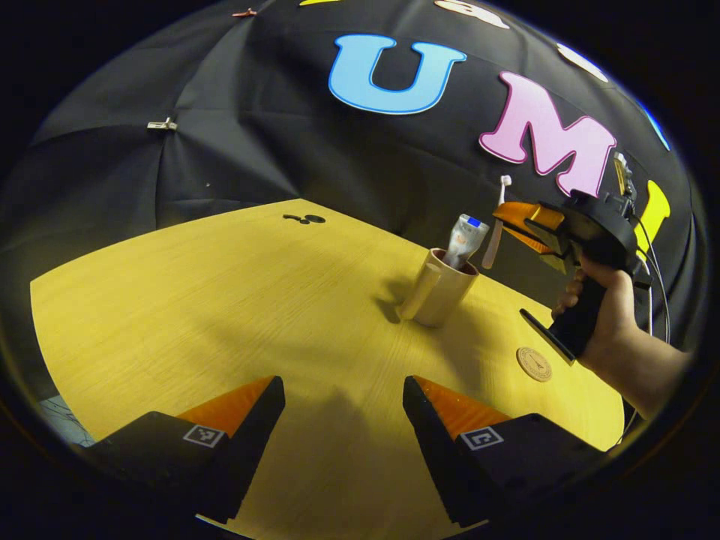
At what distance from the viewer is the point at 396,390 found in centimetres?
21.2

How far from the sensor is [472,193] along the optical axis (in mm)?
491

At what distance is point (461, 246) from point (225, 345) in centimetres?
31.9

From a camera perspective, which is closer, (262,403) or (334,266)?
(262,403)

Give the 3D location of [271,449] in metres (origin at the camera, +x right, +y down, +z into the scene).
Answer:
(-0.064, 0.153, 0.122)

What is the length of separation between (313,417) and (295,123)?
71.5 cm

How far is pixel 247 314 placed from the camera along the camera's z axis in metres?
0.243

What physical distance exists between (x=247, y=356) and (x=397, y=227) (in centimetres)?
53.6

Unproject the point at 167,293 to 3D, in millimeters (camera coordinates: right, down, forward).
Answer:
(-226, 30, 215)

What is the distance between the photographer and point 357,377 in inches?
8.50

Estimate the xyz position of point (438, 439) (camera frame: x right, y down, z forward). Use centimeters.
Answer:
(3.5, 8.2, 7.5)

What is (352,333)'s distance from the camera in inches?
10.66

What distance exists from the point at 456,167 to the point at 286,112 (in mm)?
484

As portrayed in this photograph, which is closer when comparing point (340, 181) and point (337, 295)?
point (337, 295)

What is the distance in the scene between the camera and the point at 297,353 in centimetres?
22.1

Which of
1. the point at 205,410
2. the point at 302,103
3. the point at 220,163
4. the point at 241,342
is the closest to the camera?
the point at 205,410

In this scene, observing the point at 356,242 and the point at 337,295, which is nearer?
the point at 337,295

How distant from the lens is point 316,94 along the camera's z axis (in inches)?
18.01

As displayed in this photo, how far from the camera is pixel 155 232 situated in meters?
0.299

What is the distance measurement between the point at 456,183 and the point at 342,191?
0.307m

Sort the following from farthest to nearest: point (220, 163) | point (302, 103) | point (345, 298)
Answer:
1. point (220, 163)
2. point (302, 103)
3. point (345, 298)

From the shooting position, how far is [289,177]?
2.152 ft

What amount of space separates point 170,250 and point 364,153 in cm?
49.4
